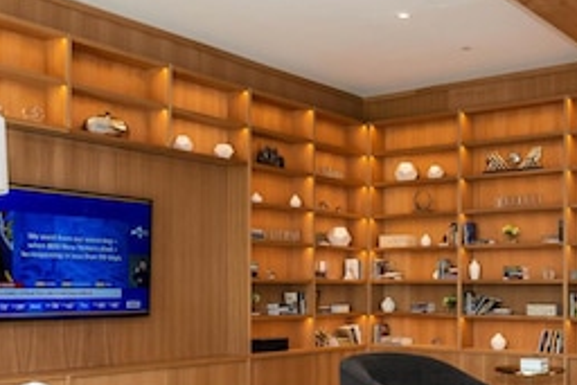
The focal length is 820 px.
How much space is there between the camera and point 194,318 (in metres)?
7.36

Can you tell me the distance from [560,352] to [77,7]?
16.2ft

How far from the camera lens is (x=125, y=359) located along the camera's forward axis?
6.81 m

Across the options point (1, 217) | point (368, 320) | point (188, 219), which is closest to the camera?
point (1, 217)

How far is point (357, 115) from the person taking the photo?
9186 millimetres

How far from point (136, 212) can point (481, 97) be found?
3568 millimetres

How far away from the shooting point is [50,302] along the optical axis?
6.31 m

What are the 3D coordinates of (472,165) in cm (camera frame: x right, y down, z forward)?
(188, -28, 830)

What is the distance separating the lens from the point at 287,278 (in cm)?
810

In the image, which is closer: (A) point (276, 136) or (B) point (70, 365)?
(B) point (70, 365)

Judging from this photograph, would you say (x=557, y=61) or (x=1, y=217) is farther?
(x=557, y=61)

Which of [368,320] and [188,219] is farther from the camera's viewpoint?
[368,320]

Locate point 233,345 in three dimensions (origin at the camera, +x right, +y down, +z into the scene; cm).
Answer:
(-49, 139, 747)

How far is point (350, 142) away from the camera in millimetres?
9114

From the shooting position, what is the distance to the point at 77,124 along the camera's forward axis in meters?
6.65

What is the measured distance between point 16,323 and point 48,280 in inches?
14.7

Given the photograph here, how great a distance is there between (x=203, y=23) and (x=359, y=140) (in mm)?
2761

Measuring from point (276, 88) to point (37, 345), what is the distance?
334cm

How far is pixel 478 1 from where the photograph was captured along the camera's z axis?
595 cm

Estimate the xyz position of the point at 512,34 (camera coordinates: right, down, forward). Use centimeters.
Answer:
(185, -130, 675)

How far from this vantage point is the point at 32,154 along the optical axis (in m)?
6.37

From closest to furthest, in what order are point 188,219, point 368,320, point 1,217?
point 1,217
point 188,219
point 368,320

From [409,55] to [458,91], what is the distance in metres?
1.13
